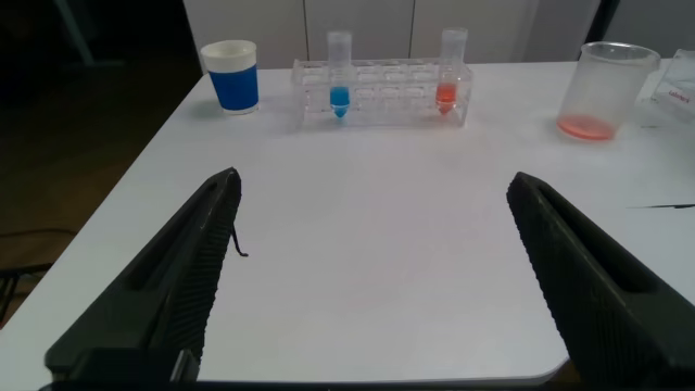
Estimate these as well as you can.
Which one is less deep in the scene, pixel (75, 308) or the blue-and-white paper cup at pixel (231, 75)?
pixel (75, 308)
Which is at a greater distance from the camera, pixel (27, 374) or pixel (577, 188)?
pixel (577, 188)
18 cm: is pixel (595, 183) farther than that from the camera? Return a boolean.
true
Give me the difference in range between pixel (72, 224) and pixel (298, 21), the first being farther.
20 cm
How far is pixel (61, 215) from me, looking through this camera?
154 cm
